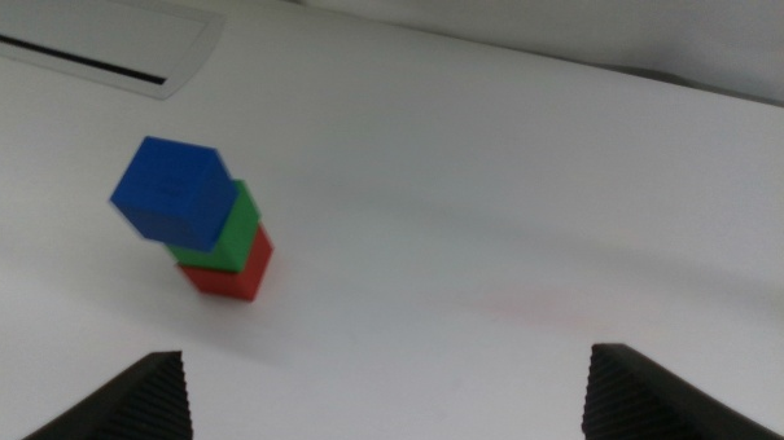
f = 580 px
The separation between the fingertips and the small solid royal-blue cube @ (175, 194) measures 27.4 cm.
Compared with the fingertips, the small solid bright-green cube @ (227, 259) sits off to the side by 10.7 cm left.
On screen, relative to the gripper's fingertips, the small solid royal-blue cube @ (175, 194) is higher.
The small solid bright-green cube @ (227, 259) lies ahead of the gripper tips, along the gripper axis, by 28.4 cm.
